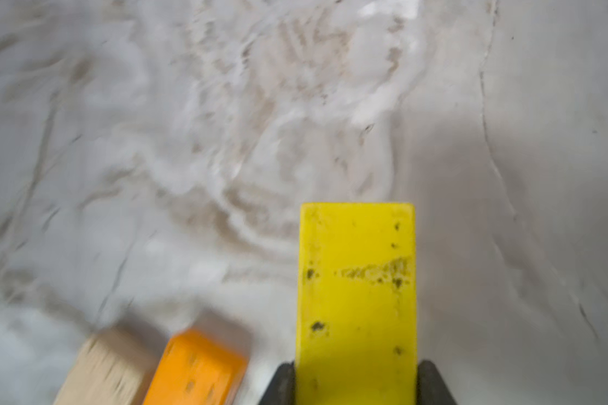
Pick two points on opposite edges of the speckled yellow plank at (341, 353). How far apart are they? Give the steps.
Real size ≈ 2.7 cm
Opposite edges: (296, 353), (415, 354)
Apparent size = √((415 − 296)² + (354 − 353)²) = 119 px
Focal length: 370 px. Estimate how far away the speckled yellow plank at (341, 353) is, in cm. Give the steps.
Depth = focal length × real size / apparent size = 370 × 2.7 / 119 = 8.4 cm
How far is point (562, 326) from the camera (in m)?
0.13
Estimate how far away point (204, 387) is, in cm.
13.0
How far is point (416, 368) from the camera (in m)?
0.09
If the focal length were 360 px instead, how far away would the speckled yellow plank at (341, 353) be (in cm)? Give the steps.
Depth = focal length × real size / apparent size = 360 × 2.7 / 119 = 8.2 cm
